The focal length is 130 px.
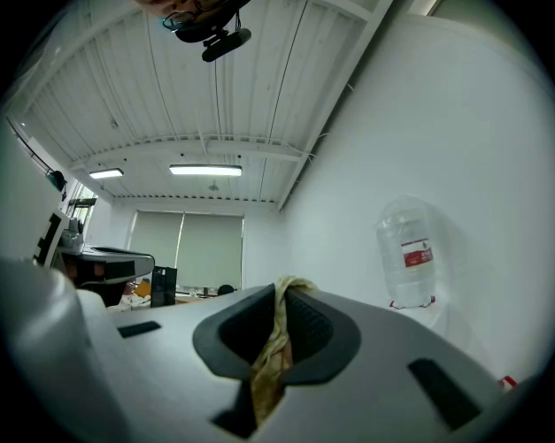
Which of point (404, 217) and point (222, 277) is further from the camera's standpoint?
point (222, 277)

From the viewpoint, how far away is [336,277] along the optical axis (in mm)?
1309

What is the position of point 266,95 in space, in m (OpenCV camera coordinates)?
(-0.137, -1.552, 1.276)

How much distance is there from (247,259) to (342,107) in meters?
3.59

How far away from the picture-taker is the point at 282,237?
3.73m

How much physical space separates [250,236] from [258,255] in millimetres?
554

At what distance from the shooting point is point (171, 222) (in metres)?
3.46

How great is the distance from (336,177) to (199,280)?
387.6cm

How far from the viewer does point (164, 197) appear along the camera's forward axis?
334.0 centimetres

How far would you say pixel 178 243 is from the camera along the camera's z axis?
10.867 feet

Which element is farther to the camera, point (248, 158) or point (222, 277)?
point (222, 277)

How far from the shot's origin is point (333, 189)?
58.86 inches

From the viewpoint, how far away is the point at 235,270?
11.122 feet

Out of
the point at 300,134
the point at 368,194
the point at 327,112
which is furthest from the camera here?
the point at 300,134

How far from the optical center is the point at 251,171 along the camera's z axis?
2645mm

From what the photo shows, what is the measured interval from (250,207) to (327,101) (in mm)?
3184

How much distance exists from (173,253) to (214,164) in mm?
2932

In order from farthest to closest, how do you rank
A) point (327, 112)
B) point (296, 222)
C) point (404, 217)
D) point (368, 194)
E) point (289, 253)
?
point (289, 253) → point (296, 222) → point (327, 112) → point (368, 194) → point (404, 217)

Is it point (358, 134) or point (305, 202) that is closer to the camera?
point (358, 134)

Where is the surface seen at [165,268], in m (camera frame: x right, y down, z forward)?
(-2.405, 1.010, 2.288)

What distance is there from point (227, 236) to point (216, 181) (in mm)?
1556

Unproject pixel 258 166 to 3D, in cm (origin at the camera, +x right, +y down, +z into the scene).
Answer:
(-37.3, -109.6, 253.5)

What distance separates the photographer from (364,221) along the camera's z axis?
1009 millimetres
